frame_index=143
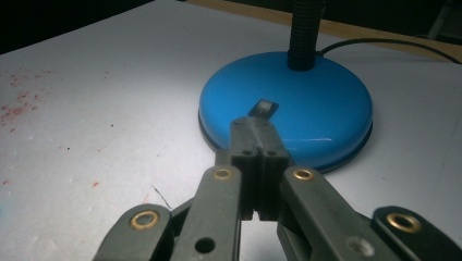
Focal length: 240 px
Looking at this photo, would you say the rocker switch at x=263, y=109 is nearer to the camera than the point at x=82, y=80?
Yes.
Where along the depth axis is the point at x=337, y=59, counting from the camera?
Approximately 26.9 cm.
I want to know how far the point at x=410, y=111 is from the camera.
Approximately 19.9 cm.
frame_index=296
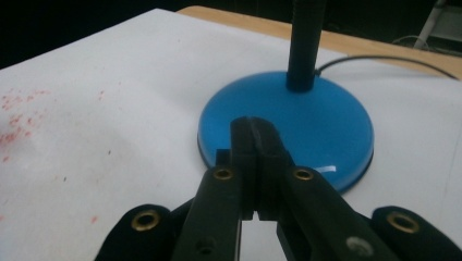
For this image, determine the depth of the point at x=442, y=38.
Approximately 119.3 cm.
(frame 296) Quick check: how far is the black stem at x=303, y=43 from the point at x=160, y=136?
Approximately 14.7 cm.
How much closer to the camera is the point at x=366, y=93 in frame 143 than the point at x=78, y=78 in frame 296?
12.7 cm.
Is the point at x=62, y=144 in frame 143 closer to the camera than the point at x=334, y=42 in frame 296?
Yes.
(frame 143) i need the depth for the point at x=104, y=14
Approximately 51.4 cm.
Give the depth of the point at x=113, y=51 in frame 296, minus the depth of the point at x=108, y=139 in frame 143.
15.9 cm.
